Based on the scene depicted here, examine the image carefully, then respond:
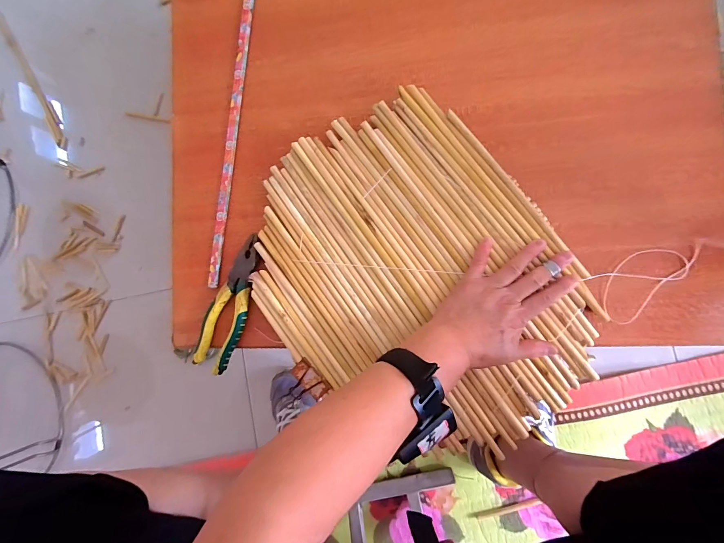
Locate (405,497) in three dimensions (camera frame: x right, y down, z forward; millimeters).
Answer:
(81, 419, 603)

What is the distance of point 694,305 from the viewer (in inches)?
14.45

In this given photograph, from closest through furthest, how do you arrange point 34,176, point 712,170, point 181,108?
point 712,170, point 181,108, point 34,176

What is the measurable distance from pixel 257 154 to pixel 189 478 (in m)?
0.427

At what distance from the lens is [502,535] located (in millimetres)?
593

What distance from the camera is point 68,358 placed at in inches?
30.35

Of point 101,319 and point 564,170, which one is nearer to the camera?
point 564,170

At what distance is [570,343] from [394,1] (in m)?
0.483

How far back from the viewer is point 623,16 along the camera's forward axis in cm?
39.2

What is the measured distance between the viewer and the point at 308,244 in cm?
41.3

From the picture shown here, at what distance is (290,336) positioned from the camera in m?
0.410

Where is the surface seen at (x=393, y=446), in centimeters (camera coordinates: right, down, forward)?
(2.6, 14.2, 26.4)

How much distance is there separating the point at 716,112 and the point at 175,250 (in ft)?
2.263

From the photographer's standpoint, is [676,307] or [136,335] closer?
[676,307]

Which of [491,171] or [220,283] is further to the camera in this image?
[220,283]

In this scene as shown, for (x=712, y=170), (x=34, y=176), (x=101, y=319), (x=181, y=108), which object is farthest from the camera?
(x=34, y=176)

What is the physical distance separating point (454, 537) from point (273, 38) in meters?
0.872

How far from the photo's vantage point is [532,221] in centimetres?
37.9

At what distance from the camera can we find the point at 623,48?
1.282 feet

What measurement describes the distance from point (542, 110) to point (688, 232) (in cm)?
21.7

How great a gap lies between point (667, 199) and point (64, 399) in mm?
1184

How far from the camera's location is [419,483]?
0.593 metres

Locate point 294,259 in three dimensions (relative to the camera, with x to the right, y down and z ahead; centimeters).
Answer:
(-8.5, -1.5, 41.4)
